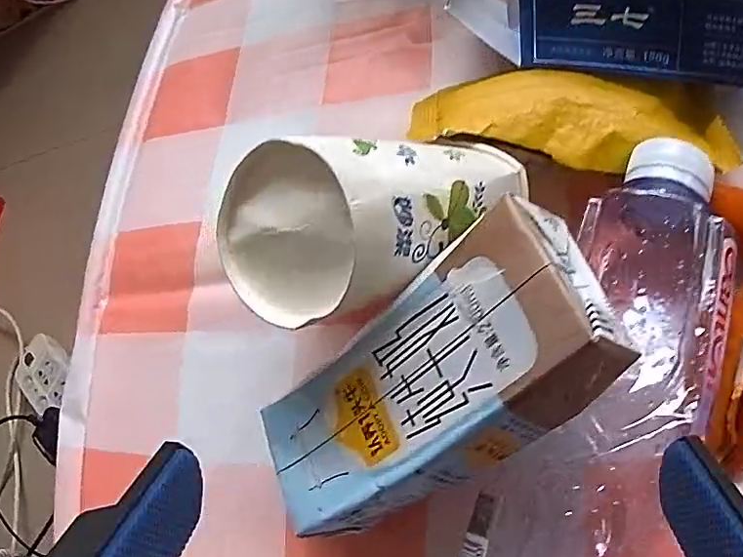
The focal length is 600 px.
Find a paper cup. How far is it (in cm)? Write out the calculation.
Position in the image: (326, 227)
Edges: (349, 138), (396, 294)
Span in the image = √((396 - 349)² + (294 - 138)²) = 163 px
True span ≈ 4.5 cm
Depth = focal length · true span / span in the image = 600 · 4.5 / 163 = 16.6 cm
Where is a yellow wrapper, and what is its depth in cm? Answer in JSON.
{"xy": [587, 122], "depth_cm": 21.6}
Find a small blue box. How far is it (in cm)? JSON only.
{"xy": [614, 12], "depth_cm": 20.7}
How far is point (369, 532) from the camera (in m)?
0.207
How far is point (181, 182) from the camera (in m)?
0.290
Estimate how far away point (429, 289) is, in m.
0.163
